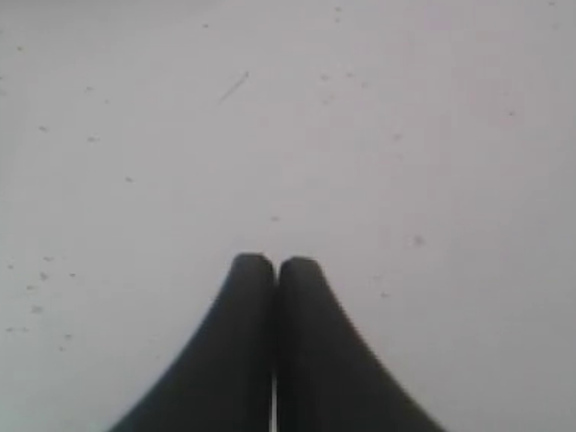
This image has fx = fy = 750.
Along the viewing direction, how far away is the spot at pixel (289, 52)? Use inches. About 12.8 in.
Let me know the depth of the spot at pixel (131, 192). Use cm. It's 32.9 cm away.
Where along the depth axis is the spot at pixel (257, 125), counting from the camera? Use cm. Roughly 32.5 cm.
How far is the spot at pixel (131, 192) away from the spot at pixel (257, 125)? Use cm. I'd say 6.3 cm.
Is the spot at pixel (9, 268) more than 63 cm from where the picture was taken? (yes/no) no
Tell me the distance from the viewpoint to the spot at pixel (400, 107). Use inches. 12.6 in from the camera.
